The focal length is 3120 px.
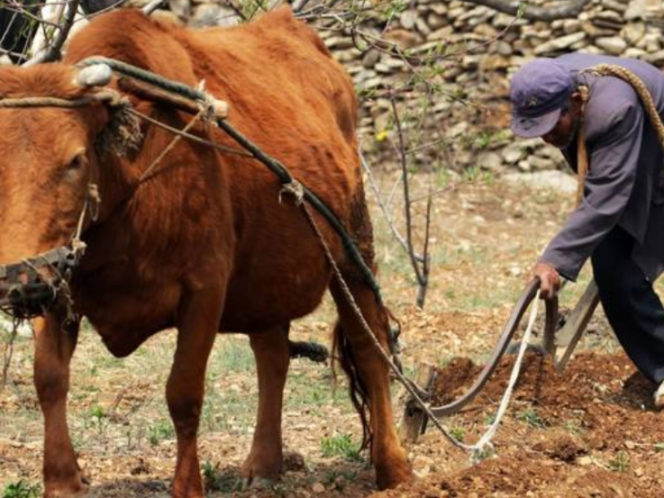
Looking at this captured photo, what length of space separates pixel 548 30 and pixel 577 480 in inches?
970

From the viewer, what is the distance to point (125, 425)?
1579cm

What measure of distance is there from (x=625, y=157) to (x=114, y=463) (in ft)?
9.16

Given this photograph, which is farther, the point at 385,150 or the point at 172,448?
the point at 385,150

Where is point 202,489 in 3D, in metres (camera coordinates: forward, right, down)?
(11.42, -0.47, 0.88)

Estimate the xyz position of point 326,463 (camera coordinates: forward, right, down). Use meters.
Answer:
(14.24, -0.02, 0.98)

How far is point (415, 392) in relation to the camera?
13772 millimetres

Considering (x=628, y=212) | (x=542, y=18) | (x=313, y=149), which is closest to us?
(x=313, y=149)

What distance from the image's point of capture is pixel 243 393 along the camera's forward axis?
17980mm

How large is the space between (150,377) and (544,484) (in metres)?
7.43

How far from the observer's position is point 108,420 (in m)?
16.0

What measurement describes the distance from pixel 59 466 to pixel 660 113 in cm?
514

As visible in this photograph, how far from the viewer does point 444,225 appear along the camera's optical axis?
3296 cm

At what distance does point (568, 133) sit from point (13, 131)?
5.26 meters

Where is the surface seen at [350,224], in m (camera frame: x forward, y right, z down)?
(13.64, 0.08, -0.11)

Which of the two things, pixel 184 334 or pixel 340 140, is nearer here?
pixel 184 334

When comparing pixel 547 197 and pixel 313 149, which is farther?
pixel 547 197

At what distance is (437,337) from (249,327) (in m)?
8.77

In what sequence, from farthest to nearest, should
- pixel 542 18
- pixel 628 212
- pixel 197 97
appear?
pixel 542 18, pixel 628 212, pixel 197 97

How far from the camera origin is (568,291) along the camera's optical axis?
25706 mm

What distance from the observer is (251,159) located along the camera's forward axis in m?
12.0

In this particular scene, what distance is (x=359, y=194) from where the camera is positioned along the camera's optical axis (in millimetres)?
13850

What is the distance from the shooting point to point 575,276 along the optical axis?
542 inches
